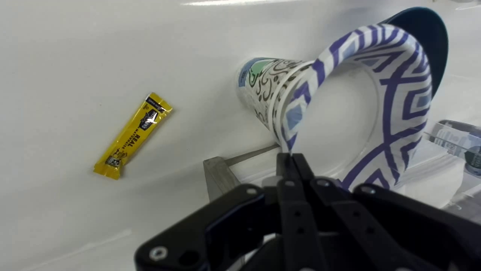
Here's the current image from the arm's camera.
Operator: Tell me the width of the yellow packet in the real world.
a: 2.7 centimeters b: 1.2 centimeters c: 0.6 centimeters
Robot: a
Operator: How long does the yellow packet measure from end to end?
a: 19.7 centimeters b: 6.1 centimeters c: 10.9 centimeters
Robot: c
